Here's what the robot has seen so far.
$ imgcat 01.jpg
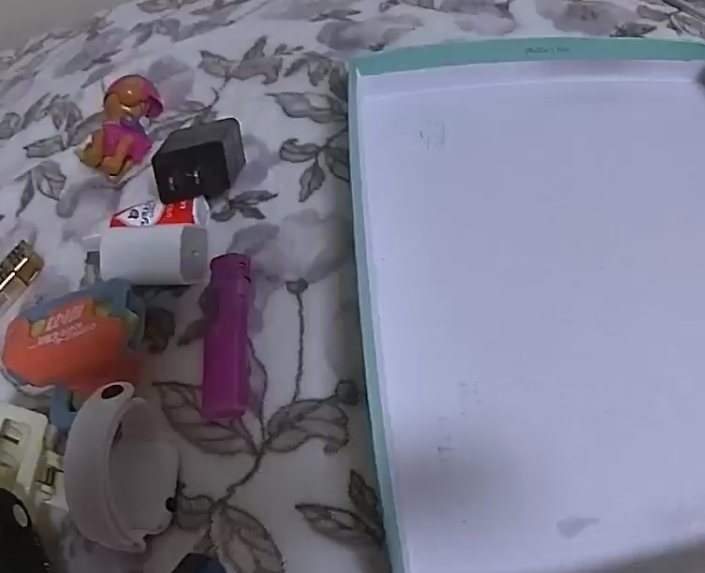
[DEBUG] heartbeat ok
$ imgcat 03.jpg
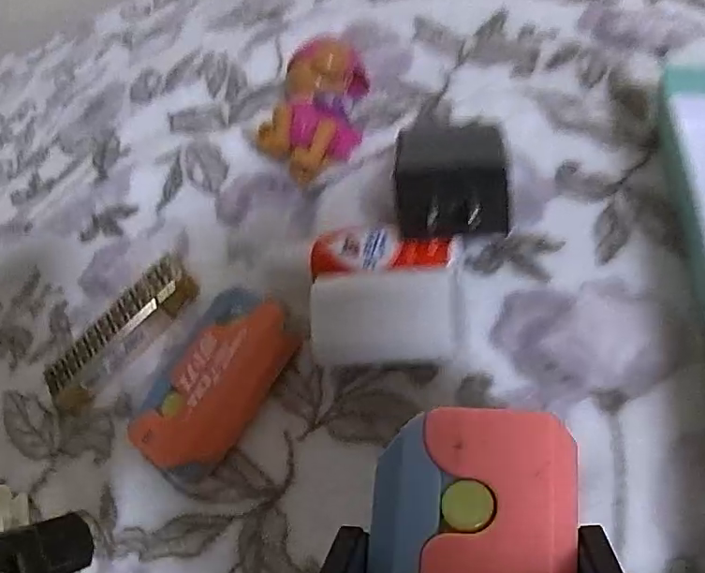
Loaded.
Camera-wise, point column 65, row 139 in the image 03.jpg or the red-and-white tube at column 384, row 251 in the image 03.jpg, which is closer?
The red-and-white tube at column 384, row 251 in the image 03.jpg.
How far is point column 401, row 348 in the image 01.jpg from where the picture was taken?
Roughly 9.2 in.
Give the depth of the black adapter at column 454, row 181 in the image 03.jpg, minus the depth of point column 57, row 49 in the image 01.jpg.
-12.3 in.
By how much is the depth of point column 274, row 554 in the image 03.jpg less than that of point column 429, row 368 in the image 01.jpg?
2.1 in.
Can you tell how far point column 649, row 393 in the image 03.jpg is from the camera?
Roughly 6.3 in.
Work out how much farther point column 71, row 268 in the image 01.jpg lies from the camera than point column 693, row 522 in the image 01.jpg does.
Roughly 5.3 in.
